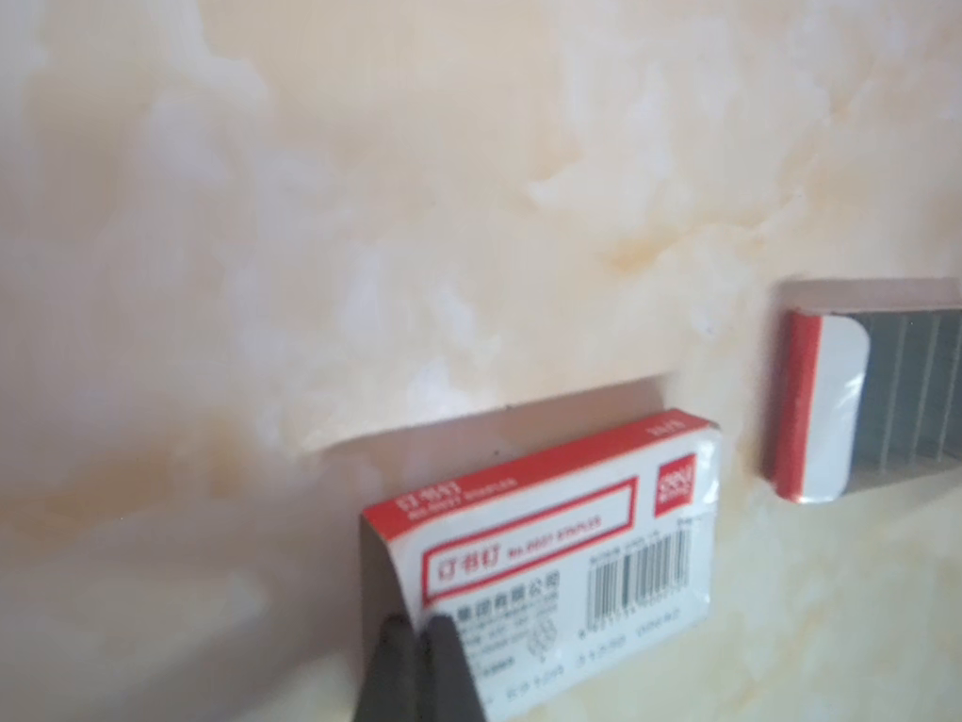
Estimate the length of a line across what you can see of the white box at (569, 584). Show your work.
True size ≈ 4.0 cm
Opposite edges: (528, 456), (598, 672)
Size in pixels = √((598 - 528)² + (672 - 456)²) = 227 px
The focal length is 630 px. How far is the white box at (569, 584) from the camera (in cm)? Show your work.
Depth = focal length · true size / size in pixels = 630 · 4.0 / 227 = 11.1 cm
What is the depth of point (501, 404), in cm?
11.0
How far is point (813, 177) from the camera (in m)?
0.137
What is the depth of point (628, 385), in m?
0.122
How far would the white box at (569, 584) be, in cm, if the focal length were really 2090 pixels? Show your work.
Depth = focal length · true size / size in pixels = 2090 · 4.0 / 227 = 36.8 cm
